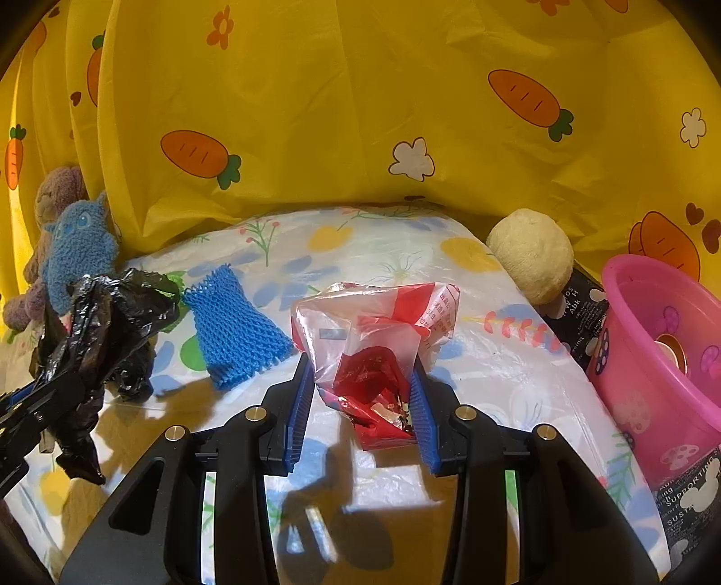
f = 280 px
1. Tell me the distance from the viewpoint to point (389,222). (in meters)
Point (389,222) sits about 0.365 meters away.
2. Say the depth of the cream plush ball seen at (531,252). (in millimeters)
Roughly 311 millimeters.
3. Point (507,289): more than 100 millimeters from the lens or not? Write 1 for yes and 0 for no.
1
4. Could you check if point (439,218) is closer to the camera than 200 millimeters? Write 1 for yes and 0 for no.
0
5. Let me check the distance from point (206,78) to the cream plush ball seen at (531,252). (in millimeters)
They're about 549 millimeters apart.
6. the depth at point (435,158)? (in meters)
Somewhere near 0.329 meters.
